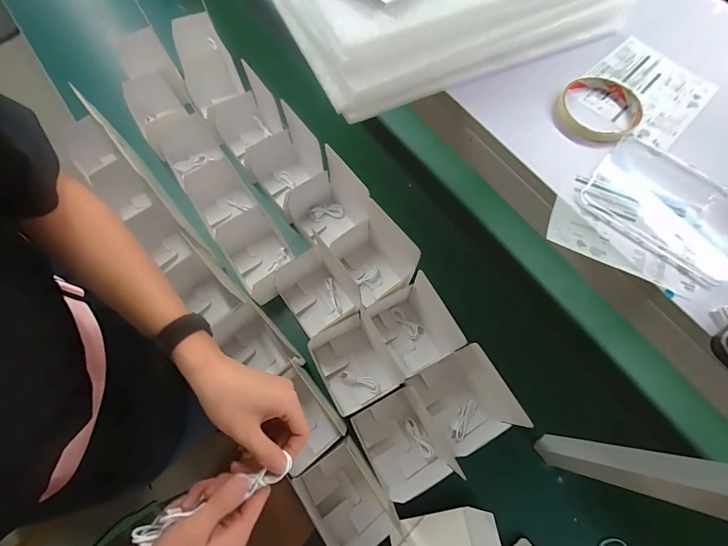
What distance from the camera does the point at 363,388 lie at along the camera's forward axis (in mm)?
681

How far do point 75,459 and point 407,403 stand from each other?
1.646 feet

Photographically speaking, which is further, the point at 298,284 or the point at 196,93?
the point at 196,93

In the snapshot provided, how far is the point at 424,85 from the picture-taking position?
0.350 meters

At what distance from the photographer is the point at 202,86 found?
3.384 feet

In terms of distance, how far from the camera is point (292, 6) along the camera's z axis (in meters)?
0.369

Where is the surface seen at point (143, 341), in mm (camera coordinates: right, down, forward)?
(-328, 102, 511)

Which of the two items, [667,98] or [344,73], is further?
[667,98]

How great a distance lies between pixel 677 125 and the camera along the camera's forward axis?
36.2cm

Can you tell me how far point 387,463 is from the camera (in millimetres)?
648

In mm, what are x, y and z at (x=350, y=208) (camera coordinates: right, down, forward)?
(-32, -152, 807)

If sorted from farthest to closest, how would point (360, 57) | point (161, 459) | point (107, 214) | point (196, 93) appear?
1. point (196, 93)
2. point (161, 459)
3. point (107, 214)
4. point (360, 57)

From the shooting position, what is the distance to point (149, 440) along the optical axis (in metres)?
0.487

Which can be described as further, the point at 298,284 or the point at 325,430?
the point at 298,284

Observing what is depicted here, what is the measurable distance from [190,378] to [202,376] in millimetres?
13

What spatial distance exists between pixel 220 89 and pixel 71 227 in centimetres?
85.2

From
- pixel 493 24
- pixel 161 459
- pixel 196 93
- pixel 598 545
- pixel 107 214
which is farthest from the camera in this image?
pixel 196 93

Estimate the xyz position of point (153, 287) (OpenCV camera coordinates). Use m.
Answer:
(-0.221, 0.015, 0.362)

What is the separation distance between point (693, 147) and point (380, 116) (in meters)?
0.584

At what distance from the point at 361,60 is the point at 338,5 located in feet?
0.235

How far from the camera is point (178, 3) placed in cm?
112.6

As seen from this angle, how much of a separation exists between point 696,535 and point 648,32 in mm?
787

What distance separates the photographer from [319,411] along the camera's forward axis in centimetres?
66.8
